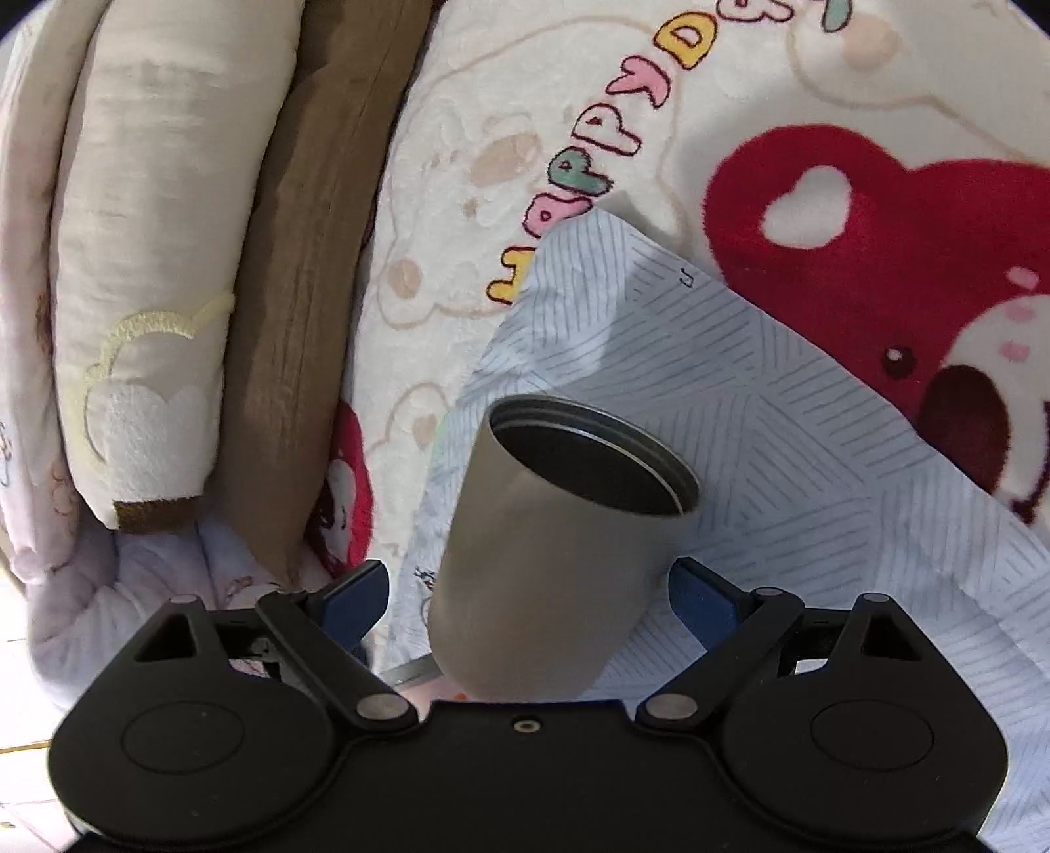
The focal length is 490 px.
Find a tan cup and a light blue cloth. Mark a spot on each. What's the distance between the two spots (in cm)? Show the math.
Tan cup: at (574, 510), depth ≈ 11.0 cm
Light blue cloth: at (829, 502), depth ≈ 14.1 cm
Difference across the image ≈ 9.1 cm
Depth difference = 14.1 − 11.0 = 3.1 cm
Straight-line distance = √(difference across the image² + depth difference²) = √(9.1² + 3.1²) = 9.6 cm
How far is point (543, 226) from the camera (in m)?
0.227
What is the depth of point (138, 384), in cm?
25.3
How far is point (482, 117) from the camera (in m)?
0.240
